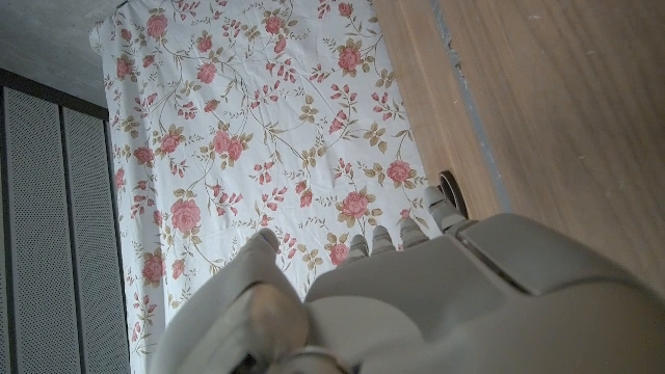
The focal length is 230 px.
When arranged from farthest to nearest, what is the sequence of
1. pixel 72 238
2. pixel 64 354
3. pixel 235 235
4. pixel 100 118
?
1. pixel 100 118
2. pixel 72 238
3. pixel 64 354
4. pixel 235 235

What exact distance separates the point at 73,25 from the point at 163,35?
61.3 centimetres

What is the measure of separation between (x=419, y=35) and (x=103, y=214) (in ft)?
5.333

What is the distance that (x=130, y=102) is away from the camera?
0.726 meters

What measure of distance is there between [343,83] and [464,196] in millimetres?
386

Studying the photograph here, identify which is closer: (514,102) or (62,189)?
(514,102)

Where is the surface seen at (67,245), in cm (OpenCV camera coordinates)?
(-121.0, 22.6, 107.8)

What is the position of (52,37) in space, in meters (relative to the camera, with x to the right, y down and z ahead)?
(-1.170, -0.606, 0.988)

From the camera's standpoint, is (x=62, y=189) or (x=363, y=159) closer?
(x=363, y=159)

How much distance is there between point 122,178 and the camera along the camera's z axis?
0.690m

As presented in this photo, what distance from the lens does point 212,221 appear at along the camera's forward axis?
0.601 metres

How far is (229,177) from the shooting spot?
61.1 centimetres

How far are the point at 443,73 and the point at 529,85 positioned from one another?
0.144 m

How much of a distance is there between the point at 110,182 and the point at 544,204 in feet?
5.889

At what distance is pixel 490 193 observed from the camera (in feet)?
0.820

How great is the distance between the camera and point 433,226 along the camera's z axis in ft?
1.593

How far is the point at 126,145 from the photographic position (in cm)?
69.1

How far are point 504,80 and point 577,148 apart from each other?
7.4cm

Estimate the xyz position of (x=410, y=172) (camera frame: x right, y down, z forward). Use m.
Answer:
(0.184, -0.040, 0.509)

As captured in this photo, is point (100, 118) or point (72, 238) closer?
point (72, 238)

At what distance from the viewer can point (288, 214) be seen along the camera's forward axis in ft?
1.839

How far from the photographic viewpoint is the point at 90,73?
1185 millimetres

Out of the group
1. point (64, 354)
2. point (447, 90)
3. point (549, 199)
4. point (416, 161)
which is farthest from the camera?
point (64, 354)
